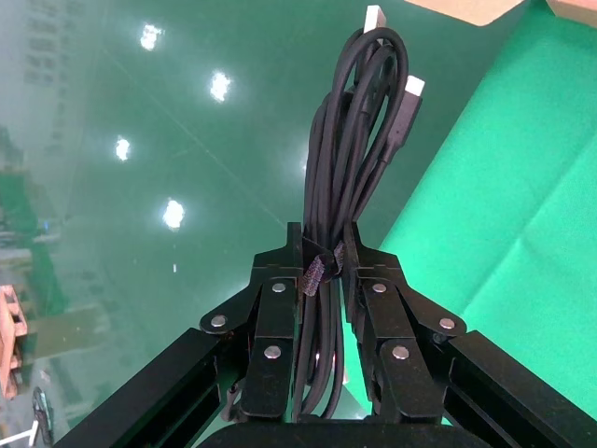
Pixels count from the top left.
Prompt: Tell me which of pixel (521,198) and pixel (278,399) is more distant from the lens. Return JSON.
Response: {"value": "pixel (521,198)"}

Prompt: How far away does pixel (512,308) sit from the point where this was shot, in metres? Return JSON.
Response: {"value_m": 0.396}

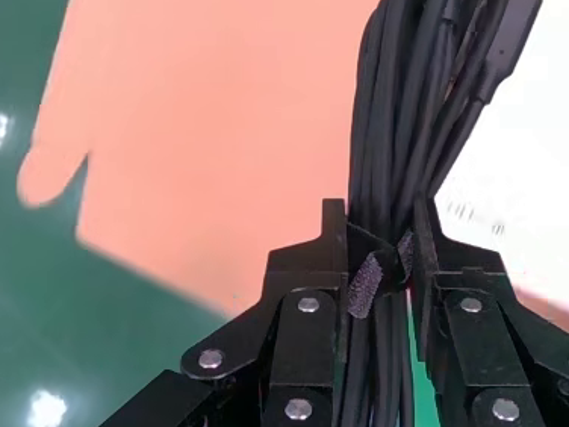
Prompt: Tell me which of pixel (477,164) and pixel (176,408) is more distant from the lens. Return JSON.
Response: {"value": "pixel (477,164)"}

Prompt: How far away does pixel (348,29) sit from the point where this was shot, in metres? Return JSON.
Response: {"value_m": 0.315}

